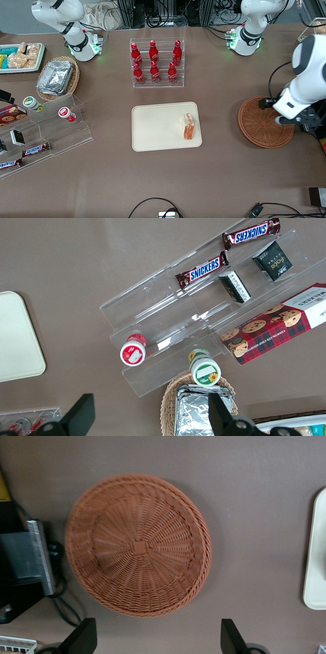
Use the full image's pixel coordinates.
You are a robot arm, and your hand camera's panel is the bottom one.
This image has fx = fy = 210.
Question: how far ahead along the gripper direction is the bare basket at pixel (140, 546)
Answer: 295mm

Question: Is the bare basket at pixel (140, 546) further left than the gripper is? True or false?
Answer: True

